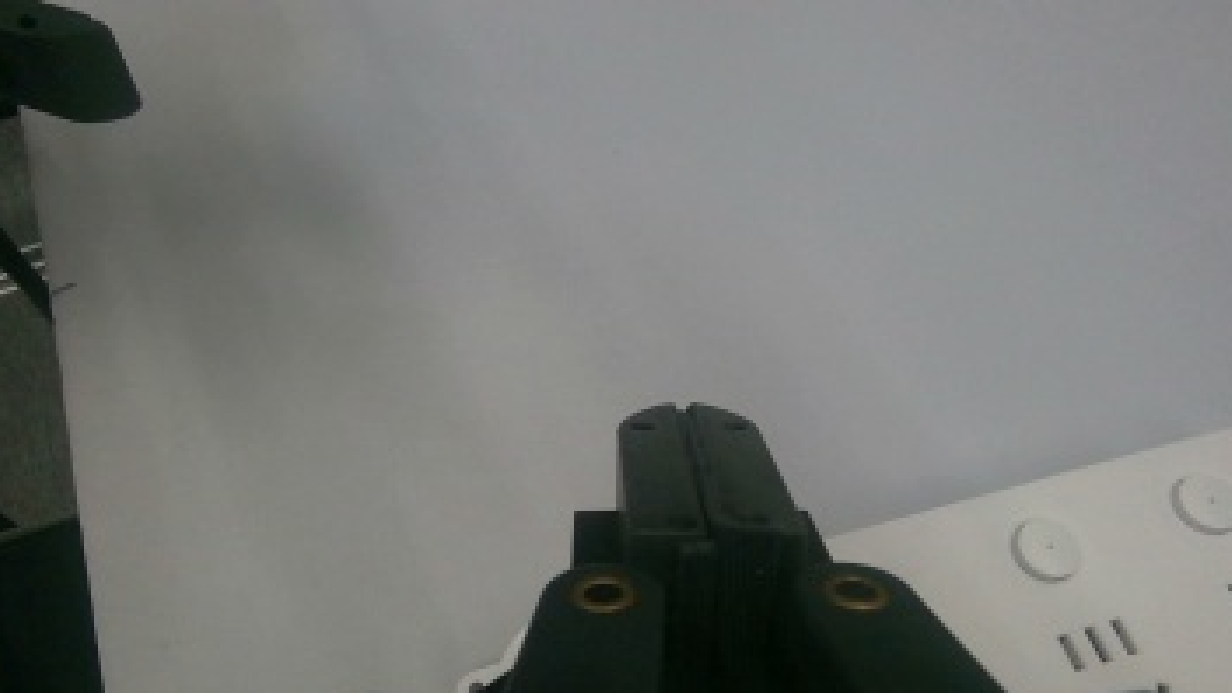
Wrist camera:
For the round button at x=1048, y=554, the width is 0.6 inches.
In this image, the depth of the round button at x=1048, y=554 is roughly 6.9 inches.
